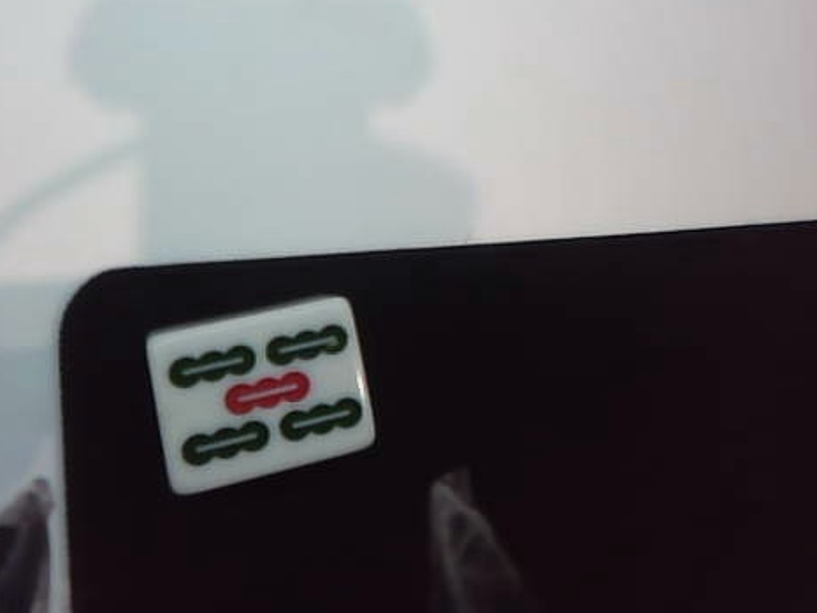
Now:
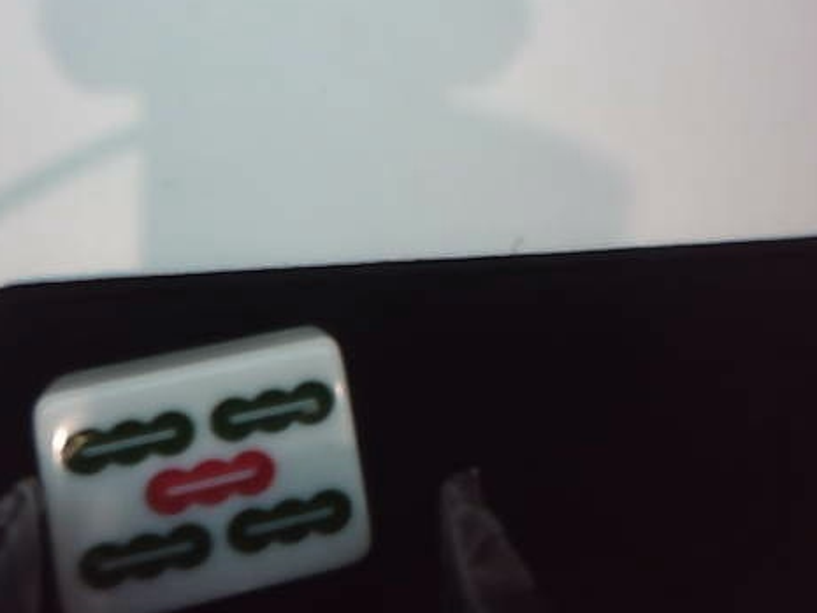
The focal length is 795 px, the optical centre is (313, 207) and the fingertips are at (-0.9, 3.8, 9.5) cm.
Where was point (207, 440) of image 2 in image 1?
[264, 364]
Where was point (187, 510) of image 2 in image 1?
[252, 411]
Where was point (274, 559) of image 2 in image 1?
[313, 444]
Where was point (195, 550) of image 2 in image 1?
[259, 438]
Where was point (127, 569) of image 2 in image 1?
[214, 452]
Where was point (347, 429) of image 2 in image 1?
[356, 357]
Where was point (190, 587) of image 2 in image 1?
[257, 464]
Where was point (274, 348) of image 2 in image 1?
[305, 305]
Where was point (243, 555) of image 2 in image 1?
[291, 442]
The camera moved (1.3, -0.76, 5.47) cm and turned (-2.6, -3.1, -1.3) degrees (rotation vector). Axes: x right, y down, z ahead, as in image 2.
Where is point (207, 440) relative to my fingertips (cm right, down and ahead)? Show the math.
In image 1: (264, 364)
Lens distortion: small
Corrected for the turn = (264, 364) rotated by (2.6, 3.1, 1.3) degrees = (304, 326)
Parallax in y = 326 - 440 = -114 px
Pixels from centre = 326 - 207 = 119 px
Depth = (focal length * move down - pixels from centre * move ahead) / parallax = (795 * (-0.76) - 119 * 5.47) / (-114) = (-604.2 - 650.93) / (-114) = -1255.13 / (-114) = 11.0 cm
Right of the camera = (x - centre x) * depth / focal length = (207 - 313) * 11.0 / 795 = -1.5 cm
Down from the camera = (y - centre y) * depth / focal length = (440 - 207) * 11.0 / 795 = 3.2 cm
From the fingertips = (right, down, depth) - fingertips = (-1.5, 3.2, 11.0) - (-0.9, 3.8, 9.5) = (-0.6, -0.6, 1.5) cm
If I closed now, would that point be between the fingertips? no
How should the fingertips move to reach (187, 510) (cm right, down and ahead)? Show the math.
In image 1: (252, 411)
Lens distortion: small
Corrected for the turn = (252, 411) rotated by (2.6, 3.1, 1.3) degrees = (291, 372)
Parallax in y = 372 - 510 = -138 px
Pixels from centre = 372 - 207 = 165 px
Depth = (focal length * move down - pixels from centre * move ahead) / parallax = (795 * (-0.76) - 165 * 5.47) / (-138) = (-604.2 - 902.55) / (-138) = -1506.75 / (-138) = 10.9 cm
Right of the camera = (x - centre x) * depth / focal length = (187 - 313) * 10.9 / 795 = -1.7 cm
Down from the camera = (y - centre y) * depth / focal length = (510 - 207) * 10.9 / 795 = 4.2 cm
From the fingertips = (right, down, depth) - fingertips = (-1.7, 4.2, 10.9) - (-0.9, 3.8, 9.5) = (-0.8, 0.4, 1.4) cm
If I closed now, would that point be between the fingertips? maybe
